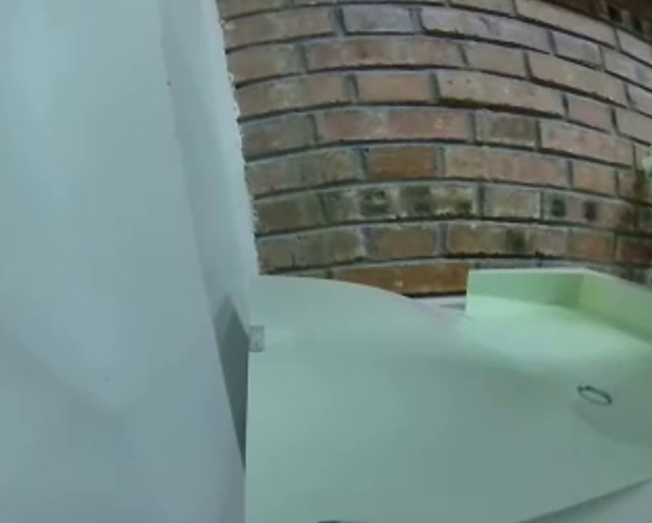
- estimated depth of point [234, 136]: 471 mm.
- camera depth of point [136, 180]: 254 mm.
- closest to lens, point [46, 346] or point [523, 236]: Point [46, 346].
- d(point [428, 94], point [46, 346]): 576 mm.
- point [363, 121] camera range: 499 mm.
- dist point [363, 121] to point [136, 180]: 354 mm.
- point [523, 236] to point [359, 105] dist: 333 mm.
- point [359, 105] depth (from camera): 496 mm.
